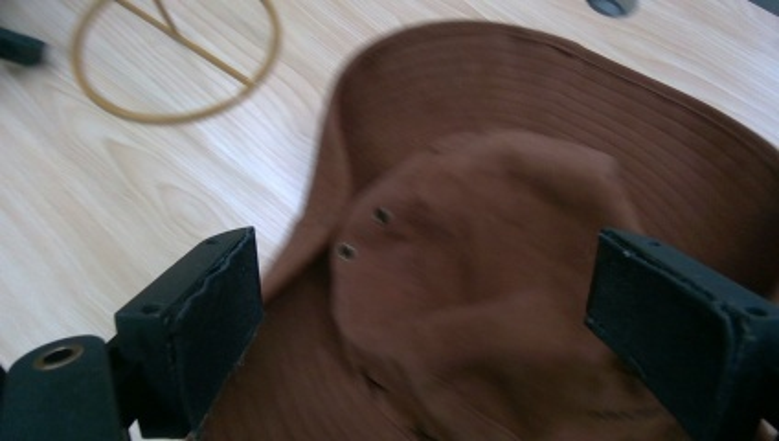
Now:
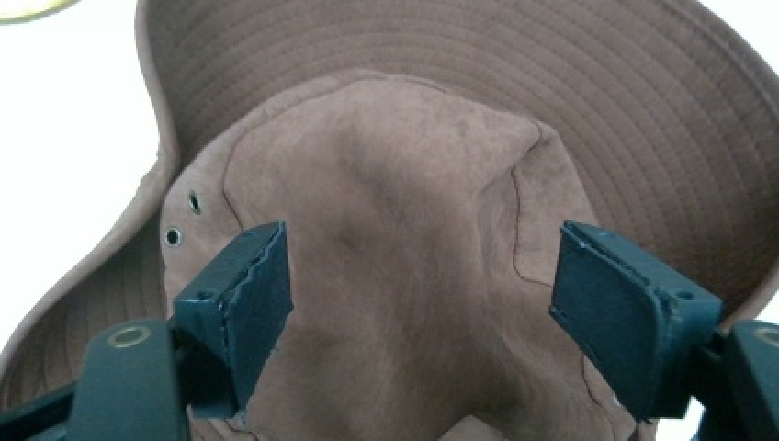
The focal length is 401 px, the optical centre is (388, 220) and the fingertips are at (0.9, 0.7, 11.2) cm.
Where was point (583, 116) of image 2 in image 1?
[620, 175]
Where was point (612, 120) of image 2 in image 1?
[642, 175]
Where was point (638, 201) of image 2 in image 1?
[675, 232]
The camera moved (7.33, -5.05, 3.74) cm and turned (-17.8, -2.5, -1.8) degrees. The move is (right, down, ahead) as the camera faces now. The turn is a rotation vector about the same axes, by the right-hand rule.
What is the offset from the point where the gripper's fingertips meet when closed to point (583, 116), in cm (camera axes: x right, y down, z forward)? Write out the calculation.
Match in image 1: (620, 175)
Lens distortion: small
Without the rotation = (620, 175) rotated by (17.8, 2.5, 1.8) degrees = (670, 45)
Parallax in x = 670 - 583 = 87 px
Pixels from centre = 670 - 388 = 282 px
Depth = (focal length · move right - pixels from centre · move ahead) / parallax = (401 · 7.33 - 282 · 3.74) / 87 = (2939.33 - 1054.68) / 87 = 1884.65 / 87 = 21.7 cm
Right of the camera = (x - centre x) · depth / focal length = (583 - 388) · 21.7 / 401 = 10.6 cm
Down from the camera = (y - centre y) · depth / focal length = (116 - 220) · 21.7 / 401 = -5.6 cm
From the fingertips = (right, down, depth) - fingertips = (10.6, -5.6, 21.7) - (0.9, 0.7, 11.2) = (9.7, -6.3, 10.5) cm
Between the fingers? no
